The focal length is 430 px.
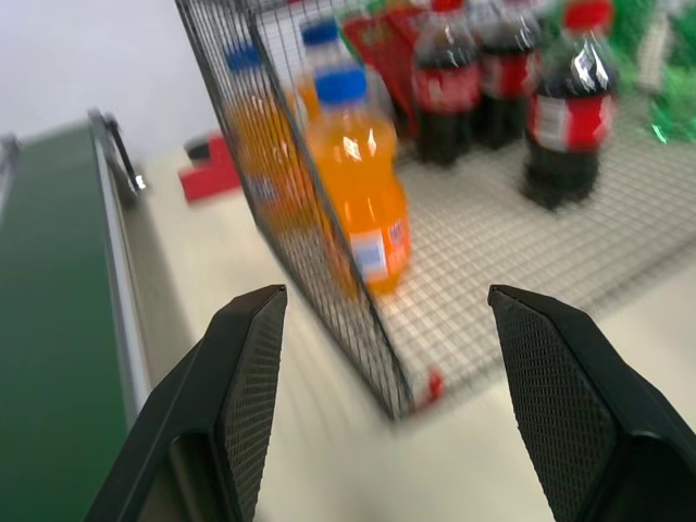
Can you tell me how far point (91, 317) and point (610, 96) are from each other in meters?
0.368

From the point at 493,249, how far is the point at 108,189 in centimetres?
34.2

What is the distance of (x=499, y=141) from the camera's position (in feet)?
1.451

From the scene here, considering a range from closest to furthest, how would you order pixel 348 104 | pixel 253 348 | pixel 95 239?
pixel 253 348
pixel 348 104
pixel 95 239

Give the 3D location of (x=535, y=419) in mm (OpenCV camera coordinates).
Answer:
(35, 29, 80)

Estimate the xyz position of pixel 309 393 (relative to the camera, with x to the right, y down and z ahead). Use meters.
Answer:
(-0.024, 0.081, 0.267)

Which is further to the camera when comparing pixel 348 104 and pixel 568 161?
pixel 568 161

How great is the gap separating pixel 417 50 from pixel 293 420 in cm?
32.2

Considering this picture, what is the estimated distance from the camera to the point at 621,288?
289 millimetres

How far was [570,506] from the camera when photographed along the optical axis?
67 millimetres

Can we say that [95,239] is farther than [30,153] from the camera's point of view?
No

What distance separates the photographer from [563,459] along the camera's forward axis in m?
0.069

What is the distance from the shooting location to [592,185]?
0.347 metres

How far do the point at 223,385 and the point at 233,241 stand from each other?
14.02 inches

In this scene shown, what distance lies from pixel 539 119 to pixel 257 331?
1.033 ft

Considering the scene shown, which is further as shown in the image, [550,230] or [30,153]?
[30,153]

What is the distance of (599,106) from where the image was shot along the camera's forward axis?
30.0 cm

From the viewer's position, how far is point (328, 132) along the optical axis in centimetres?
24.5

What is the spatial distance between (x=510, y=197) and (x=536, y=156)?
0.056m

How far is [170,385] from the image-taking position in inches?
2.54

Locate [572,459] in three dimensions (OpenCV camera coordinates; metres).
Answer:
(0.035, 0.031, 0.067)

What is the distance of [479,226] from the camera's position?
365 millimetres

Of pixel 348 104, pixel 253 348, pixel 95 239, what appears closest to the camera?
pixel 253 348
